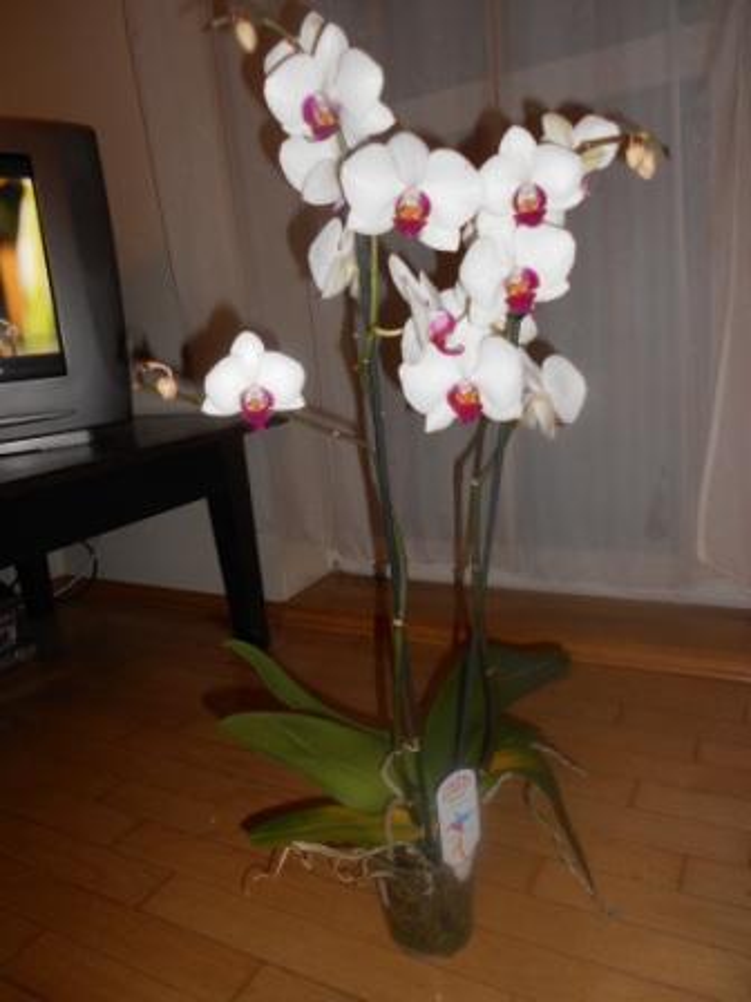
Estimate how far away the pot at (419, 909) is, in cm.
80.7
